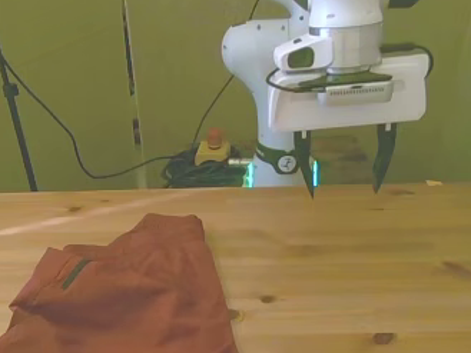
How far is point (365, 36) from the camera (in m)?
0.640
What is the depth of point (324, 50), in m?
0.653
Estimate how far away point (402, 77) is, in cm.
68.3
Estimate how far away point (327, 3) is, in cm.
63.7
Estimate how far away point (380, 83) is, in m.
0.690
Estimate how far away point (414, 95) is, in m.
0.692
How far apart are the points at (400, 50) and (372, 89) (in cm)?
5.4
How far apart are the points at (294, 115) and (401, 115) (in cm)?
13.4
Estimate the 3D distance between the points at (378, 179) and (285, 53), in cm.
21.1
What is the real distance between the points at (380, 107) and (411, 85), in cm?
4.5
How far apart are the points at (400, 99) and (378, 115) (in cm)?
3.1
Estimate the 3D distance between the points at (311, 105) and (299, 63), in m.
0.059
